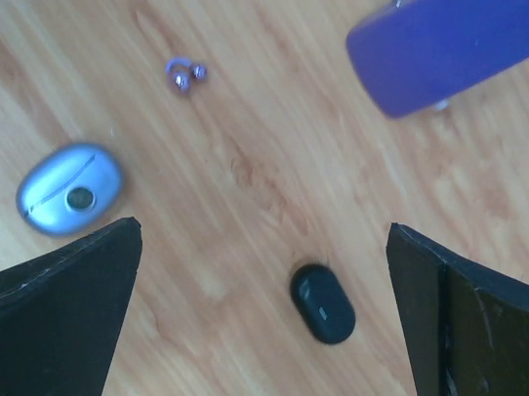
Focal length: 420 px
how far do I still have to push forward to be even with the shut black oval case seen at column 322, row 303
Round it. Spell it out.
Answer:
five centimetres
Exercise: find the lateral displacement from the fingertips to the shut black oval case. Round it. Spell it out.
Answer:
right by four centimetres
